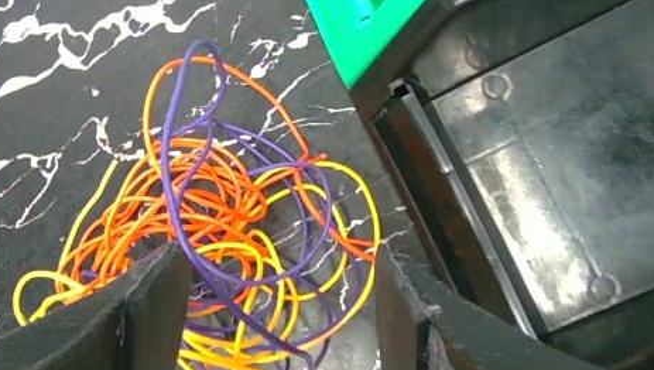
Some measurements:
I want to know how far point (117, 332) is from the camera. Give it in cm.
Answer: 8.9 centimetres
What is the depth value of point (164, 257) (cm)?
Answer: 12.6 centimetres
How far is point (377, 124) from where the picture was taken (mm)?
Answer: 218 millimetres
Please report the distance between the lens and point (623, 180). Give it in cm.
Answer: 22.7 centimetres
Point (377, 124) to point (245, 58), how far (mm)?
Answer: 83 millimetres
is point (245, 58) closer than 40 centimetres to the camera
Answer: yes
